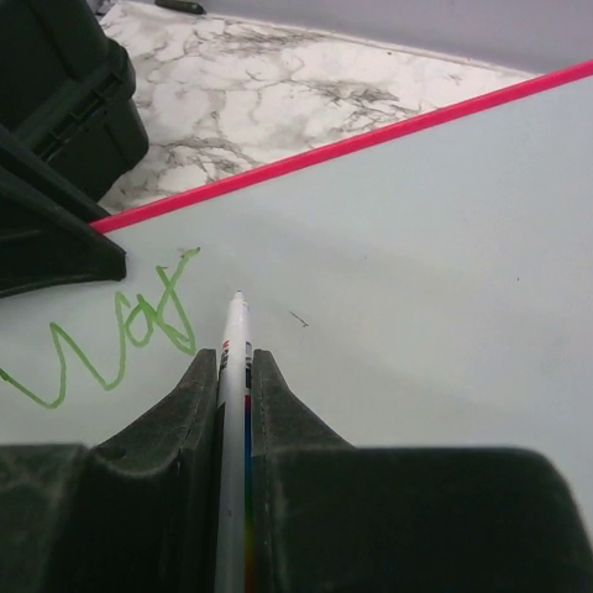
<question>Looking at the image, how far left or right of the fingertips is the board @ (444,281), in cm? Round it. Number only. Use signs: + is right.</question>
<answer>9</answer>
<question>how much do we shift the wrist sideways to center the fingers on the green stroke
I need it in cm. Round it. Number only. Use signs: + is right.</question>
<answer>-3</answer>
<question>Would a 2 cm advance of the TCP along its approach vector fall short of the green stroke? Answer yes or no.</question>
<answer>yes</answer>
